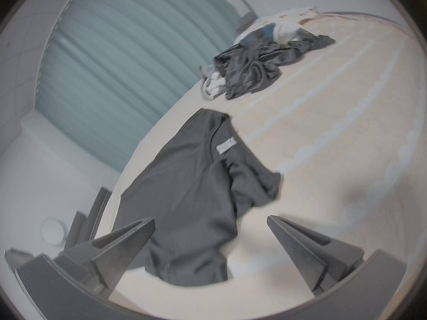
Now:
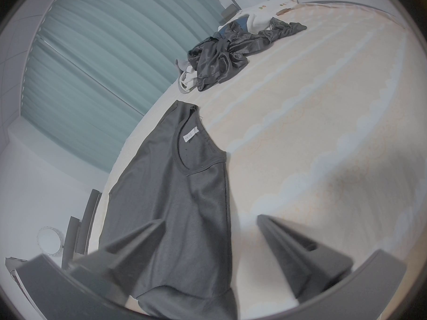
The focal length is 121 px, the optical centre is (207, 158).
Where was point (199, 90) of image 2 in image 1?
[227, 98]
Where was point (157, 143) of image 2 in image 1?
[182, 150]
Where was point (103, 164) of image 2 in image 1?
[115, 163]
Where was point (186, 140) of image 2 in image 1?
[221, 152]
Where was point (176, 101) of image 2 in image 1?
[202, 108]
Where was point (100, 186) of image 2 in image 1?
[109, 184]
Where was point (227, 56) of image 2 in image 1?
[260, 65]
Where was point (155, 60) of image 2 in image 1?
[173, 65]
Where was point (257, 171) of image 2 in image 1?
[313, 195]
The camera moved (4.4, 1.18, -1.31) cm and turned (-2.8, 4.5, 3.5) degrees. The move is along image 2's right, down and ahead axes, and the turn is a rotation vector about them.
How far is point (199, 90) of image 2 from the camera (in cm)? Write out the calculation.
In image 1: (227, 98)
Lens distortion: too large to triangulate
Depth by eye ≈ 32.1 cm
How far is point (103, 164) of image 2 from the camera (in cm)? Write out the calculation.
In image 1: (115, 163)
Lens distortion: too large to triangulate
Depth by eye ≈ 193.6 cm
